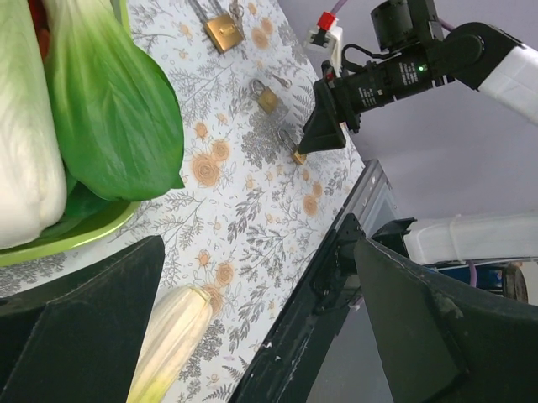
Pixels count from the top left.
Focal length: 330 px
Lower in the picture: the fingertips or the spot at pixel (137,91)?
the fingertips
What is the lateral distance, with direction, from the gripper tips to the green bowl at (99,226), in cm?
13.3 cm left
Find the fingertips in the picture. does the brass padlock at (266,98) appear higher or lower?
higher
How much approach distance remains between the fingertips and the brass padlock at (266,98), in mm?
~399 mm
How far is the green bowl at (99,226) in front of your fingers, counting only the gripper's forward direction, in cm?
~7.6 cm
